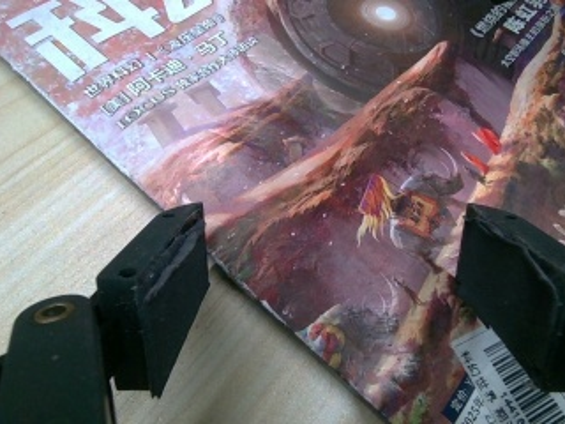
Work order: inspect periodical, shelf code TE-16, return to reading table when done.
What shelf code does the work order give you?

TE-16

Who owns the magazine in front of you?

I can't tell who owns it from the photo.

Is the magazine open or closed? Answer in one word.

Closed

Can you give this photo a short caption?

Magazine between gripper fingers

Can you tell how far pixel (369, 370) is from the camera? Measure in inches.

3.8in.

